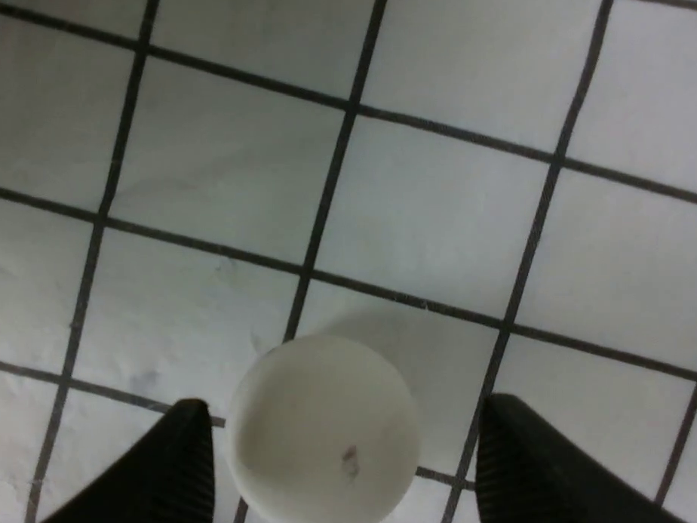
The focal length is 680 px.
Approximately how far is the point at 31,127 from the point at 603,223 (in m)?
0.13

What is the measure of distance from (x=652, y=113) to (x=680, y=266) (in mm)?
35

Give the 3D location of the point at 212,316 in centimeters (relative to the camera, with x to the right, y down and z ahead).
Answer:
(-3.1, 1.3, 15.6)

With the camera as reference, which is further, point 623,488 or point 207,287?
point 207,287

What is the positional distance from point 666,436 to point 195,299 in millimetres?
115

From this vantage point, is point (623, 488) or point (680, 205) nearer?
point (623, 488)

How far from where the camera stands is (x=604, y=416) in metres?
0.16

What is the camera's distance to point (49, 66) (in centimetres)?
14.8

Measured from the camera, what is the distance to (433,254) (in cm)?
15.7

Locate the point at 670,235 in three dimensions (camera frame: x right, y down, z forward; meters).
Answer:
(0.073, -0.006, 0.158)

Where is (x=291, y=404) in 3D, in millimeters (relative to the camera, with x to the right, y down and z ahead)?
(-10, 26, 124)

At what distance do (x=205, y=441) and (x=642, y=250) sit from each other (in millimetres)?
108

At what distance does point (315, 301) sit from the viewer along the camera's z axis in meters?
0.16

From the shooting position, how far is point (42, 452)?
158mm

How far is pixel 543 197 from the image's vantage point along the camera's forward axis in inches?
6.15

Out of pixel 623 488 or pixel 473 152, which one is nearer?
pixel 623 488

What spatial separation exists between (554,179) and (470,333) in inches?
1.56

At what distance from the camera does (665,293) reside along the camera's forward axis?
0.16 m

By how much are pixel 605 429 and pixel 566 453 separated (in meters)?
0.08

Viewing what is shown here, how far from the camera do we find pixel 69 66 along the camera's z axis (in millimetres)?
149

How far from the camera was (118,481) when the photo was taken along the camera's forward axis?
86 millimetres
